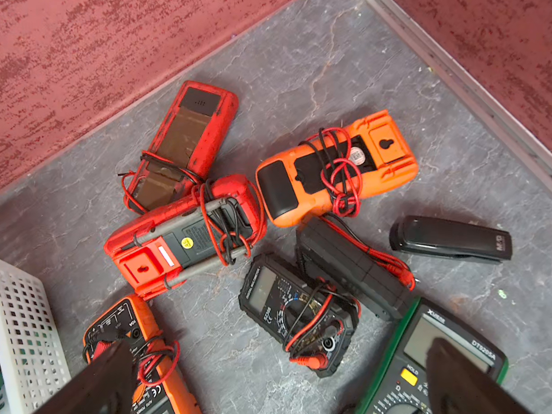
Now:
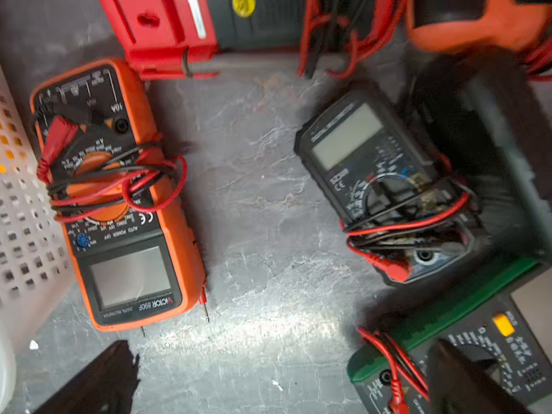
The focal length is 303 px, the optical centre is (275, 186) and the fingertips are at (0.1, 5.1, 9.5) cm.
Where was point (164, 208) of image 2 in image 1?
[167, 378]
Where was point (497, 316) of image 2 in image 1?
[402, 372]
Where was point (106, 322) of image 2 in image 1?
out of view
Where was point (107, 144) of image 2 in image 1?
[128, 348]
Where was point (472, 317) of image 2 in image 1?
[387, 379]
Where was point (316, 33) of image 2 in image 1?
[224, 243]
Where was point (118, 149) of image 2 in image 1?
[135, 349]
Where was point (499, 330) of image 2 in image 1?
[408, 382]
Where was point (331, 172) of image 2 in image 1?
[262, 313]
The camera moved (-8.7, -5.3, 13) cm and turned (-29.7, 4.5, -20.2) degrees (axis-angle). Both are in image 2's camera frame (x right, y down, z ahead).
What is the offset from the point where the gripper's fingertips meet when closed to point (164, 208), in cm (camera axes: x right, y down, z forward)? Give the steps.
Match in image 1: (167, 378)
Lens distortion: small, but non-square pixels can throw off triangulation
Depth by eye ≈ 20.0 cm
Right of the camera ≈ -7.3 cm
Down from the camera ≈ 1.3 cm
Offset = (right, down, depth) - fingertips = (-7.3, 1.3, 20.0) - (0.1, 5.1, 9.5) = (-7.4, -3.8, 10.5) cm
Would closing now pinch that exact spot? no
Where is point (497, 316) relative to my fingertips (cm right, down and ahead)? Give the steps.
Match in image 1: (402, 372)
Lens distortion: small
With the camera's turn undone = (402, 372) rotated by (29.7, -4.5, 20.2) degrees = (323, 218)
Parallax in x = 323 - 497 = -174 px
Pixels from centre = 323 - 275 = 48 px
Depth = (focal length × move right - pixels from centre × move ahead) / parallax = (303 × (-8.7) - 48 × 13) / (-174) = (-2636.1 - 624) / (-174) = -3260.1 / (-174) = 18.7 cm
Right of the camera ≈ 13.8 cm
Down from the camera ≈ 7.5 cm
Offset = (right, down, depth) - fingertips = (13.8, 7.5, 18.7) - (0.1, 5.1, 9.5) = (13.7, 2.4, 9.2) cm
Would closing now pinch that exact spot? no
